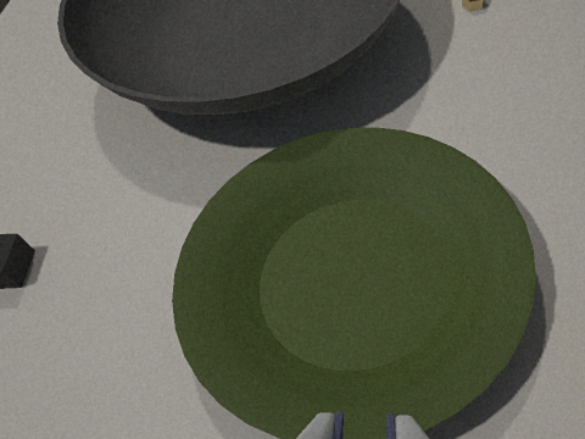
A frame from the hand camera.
The approach depth from the fingertips to the bowl at 217,48 is about 23.9 cm.
In the camera picture, the vertical way to aim at the plate at 354,283 is up.
I need to move sideways to line up with the plate at 354,283, and the move is 0.6 cm to the left.
Taken left-right from the claw, the bowl at 217,48 is located 9.0 cm to the left.
The arm's lateral step to align the jaws with pixel 283,250 is 3.9 cm to the left.
Straight-line range from the fingertips to pixel 490,61: 25.9 cm.
The distance separating pixel 98,305 from the fingertips is 19.1 cm.
